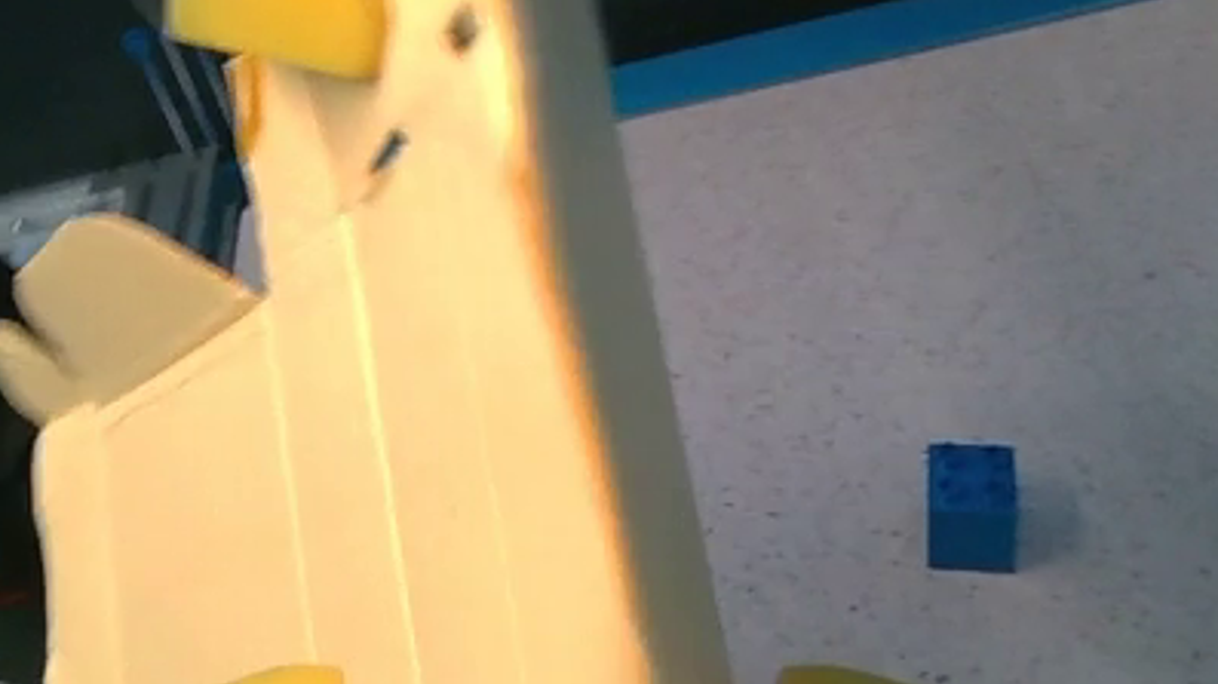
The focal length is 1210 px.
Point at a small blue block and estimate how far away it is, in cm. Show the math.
Position in the image: (971, 480)
Endpoints: (972, 446), (972, 568)
Span in pixels = 568 - 446 = 122 px
Actual span ≈ 4.7 cm
Distance from the camera = focal length × actual span / span in pixels = 1210 × 4.7 / 122 = 46.6 cm
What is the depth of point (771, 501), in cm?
50.2
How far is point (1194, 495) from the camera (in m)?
0.462
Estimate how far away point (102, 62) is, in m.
0.760
